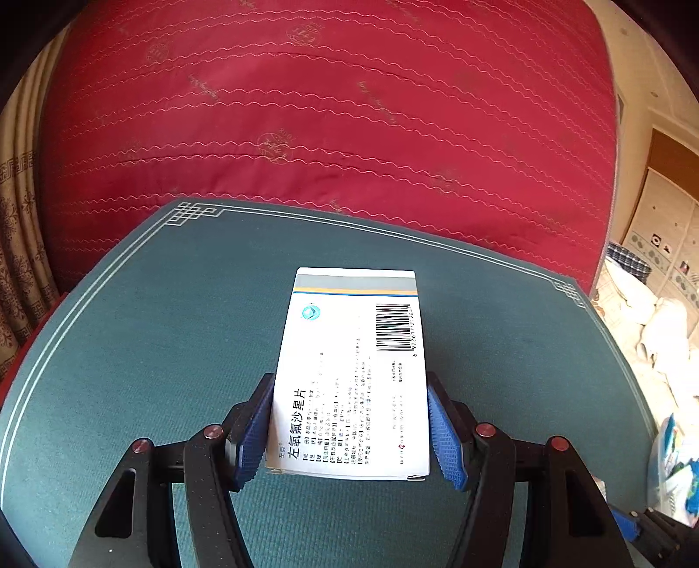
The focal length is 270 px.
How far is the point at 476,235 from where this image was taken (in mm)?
497

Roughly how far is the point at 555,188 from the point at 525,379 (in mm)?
539

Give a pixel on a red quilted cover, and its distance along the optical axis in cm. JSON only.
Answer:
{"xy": [327, 109], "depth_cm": 37.3}

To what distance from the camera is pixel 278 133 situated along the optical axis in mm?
385

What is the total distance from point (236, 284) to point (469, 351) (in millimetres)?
222

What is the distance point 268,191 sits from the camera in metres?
0.44

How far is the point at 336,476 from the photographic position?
91 millimetres

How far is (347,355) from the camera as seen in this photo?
0.12 metres

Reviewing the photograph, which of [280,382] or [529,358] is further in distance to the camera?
[529,358]

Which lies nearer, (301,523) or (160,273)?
(301,523)

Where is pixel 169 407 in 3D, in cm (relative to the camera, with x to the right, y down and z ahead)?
(-11.6, 6.4, 13.5)

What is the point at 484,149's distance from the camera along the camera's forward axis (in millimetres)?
426

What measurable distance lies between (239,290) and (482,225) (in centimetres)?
48.0

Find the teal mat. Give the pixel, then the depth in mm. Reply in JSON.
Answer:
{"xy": [153, 349], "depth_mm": 161}

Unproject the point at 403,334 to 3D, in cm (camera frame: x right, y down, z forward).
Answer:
(2.5, 1.3, 12.7)

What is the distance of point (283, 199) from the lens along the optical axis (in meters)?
0.45

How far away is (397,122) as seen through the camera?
39.8 centimetres

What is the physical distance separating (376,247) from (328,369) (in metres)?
0.24

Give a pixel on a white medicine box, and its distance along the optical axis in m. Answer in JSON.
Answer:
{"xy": [354, 371], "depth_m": 0.117}

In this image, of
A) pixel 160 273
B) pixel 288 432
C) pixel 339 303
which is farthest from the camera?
pixel 160 273
